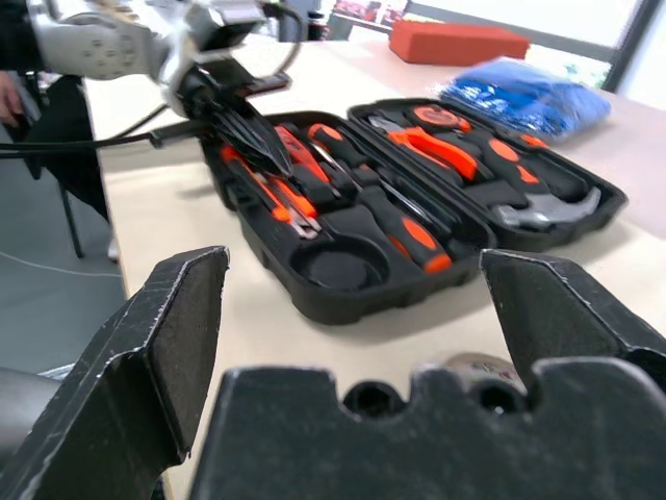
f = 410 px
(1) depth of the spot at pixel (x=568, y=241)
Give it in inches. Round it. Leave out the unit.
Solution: 12
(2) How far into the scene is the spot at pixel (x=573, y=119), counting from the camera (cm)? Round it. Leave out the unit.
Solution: 49
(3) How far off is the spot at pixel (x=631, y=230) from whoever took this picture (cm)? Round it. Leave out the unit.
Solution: 34
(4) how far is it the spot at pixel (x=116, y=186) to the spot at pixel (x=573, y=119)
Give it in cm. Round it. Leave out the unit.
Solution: 50
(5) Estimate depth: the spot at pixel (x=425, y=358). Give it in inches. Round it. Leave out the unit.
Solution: 8
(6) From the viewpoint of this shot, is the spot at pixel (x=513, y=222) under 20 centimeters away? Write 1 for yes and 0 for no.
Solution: 0
